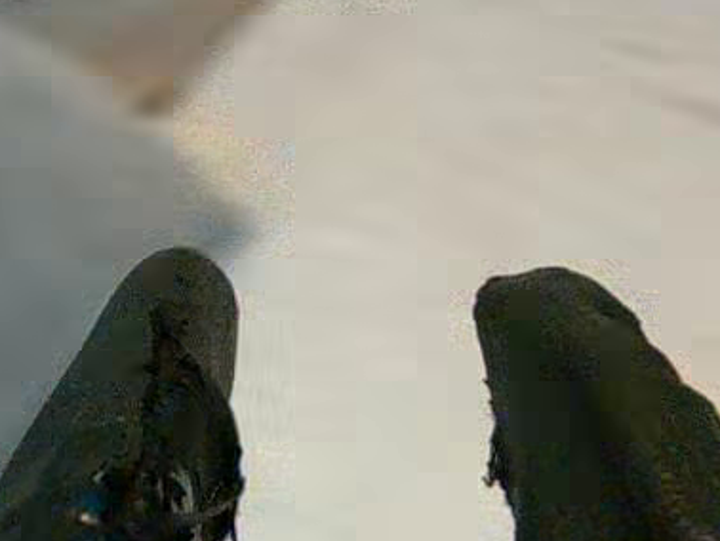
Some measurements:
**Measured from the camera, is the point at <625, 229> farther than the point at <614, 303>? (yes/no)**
Yes.

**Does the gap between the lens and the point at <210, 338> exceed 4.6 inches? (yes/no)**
No.

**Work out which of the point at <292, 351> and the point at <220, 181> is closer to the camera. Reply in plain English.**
Comparing how far the point at <292, 351> and the point at <220, 181> are from the camera, the nearer is the point at <292, 351>.

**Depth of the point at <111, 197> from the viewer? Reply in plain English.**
The distance from the camera to the point at <111, 197> is 15 inches.

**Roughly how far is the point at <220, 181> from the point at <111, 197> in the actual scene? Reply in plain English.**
The point at <220, 181> and the point at <111, 197> sit about 7 inches from each other.

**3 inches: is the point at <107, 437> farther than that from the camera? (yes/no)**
No.

